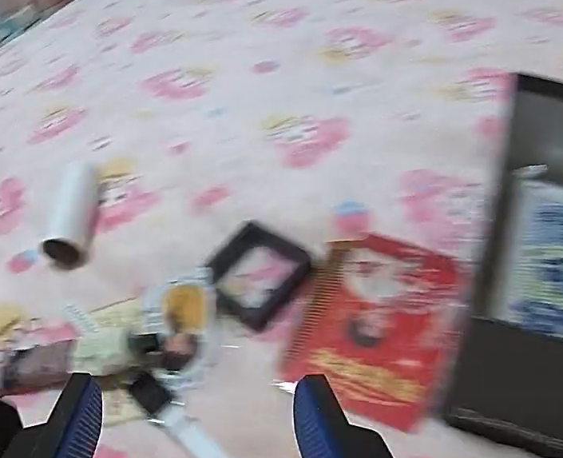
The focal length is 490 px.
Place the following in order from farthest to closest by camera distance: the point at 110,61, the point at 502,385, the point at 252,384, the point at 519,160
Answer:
1. the point at 110,61
2. the point at 519,160
3. the point at 252,384
4. the point at 502,385

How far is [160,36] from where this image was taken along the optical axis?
0.75 m

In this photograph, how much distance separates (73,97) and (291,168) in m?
0.37

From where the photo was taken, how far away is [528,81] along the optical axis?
1.116ft

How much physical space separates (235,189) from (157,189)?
7.9cm

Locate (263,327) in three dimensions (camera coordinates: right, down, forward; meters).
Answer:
(-0.012, 0.069, 0.341)

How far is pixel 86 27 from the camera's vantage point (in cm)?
87.4

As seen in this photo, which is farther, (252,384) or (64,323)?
(64,323)

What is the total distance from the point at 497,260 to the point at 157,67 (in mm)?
526

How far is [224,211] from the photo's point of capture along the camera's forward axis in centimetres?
42.4

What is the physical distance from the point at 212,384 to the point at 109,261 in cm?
15.9

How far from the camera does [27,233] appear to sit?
449 millimetres

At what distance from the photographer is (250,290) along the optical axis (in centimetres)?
36.6

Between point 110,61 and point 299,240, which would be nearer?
point 299,240

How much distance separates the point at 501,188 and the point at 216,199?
9.62 inches

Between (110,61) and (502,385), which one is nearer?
(502,385)

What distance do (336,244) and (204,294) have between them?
0.11 metres

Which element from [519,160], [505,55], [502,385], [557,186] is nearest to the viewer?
[502,385]

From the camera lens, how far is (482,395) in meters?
0.24

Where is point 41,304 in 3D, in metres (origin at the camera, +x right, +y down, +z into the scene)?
(-0.203, 0.064, 0.383)

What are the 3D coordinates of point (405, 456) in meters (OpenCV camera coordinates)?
(0.076, 0.128, 0.257)

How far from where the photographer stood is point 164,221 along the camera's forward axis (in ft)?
1.41

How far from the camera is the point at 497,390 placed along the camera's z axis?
228 mm
